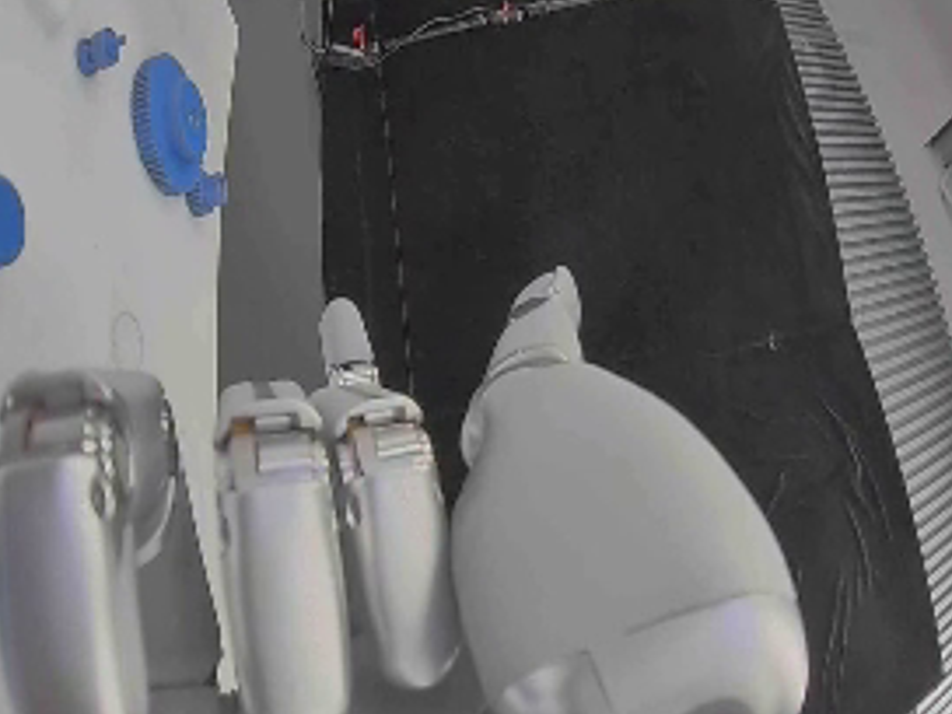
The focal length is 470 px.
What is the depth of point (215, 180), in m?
0.25
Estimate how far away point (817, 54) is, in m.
1.29
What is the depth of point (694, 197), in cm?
104.6
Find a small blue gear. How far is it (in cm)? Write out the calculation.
Pixel: (169, 124)
Edge pixels: (168, 54), (168, 194)
Apparent size = 194 − 54 = 140 px
Actual size ≈ 6.1 cm
Distance = focal length × actual size / apparent size = 470 × 6.1 / 140 = 20.5 cm
